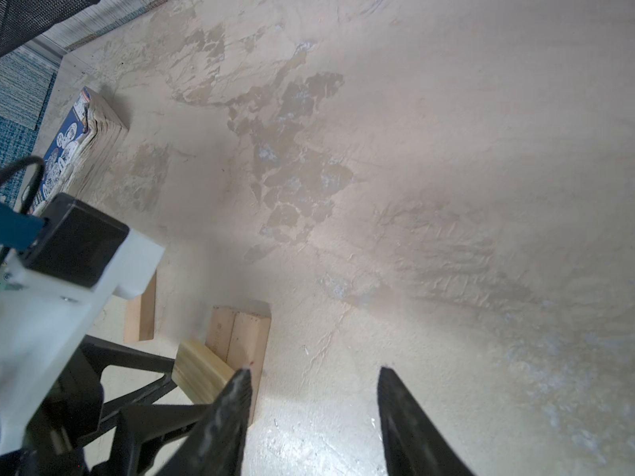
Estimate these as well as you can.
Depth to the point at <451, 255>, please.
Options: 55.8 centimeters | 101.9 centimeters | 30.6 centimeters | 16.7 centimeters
16.7 centimeters
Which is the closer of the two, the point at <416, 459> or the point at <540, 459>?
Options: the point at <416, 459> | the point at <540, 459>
the point at <416, 459>
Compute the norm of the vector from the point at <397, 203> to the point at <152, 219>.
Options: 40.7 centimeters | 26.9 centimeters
26.9 centimeters
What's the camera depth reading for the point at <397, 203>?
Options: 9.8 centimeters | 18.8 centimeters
18.8 centimeters
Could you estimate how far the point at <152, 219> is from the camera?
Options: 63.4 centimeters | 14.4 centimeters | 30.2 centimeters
30.2 centimeters
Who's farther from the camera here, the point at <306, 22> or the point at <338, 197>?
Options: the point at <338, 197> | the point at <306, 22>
the point at <306, 22>
